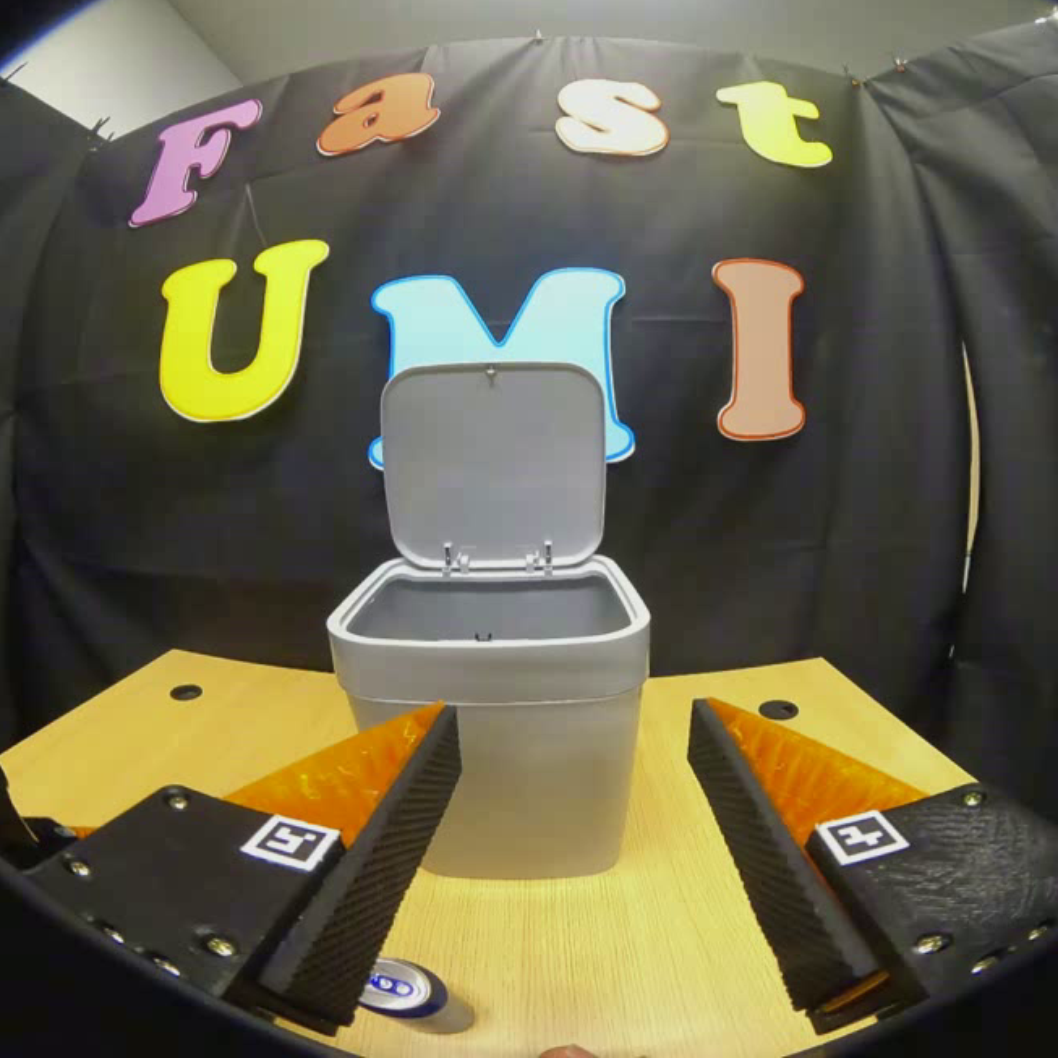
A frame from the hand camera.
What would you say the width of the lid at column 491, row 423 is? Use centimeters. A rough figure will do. 19 centimeters.
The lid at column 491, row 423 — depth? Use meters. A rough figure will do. 0.42 meters.
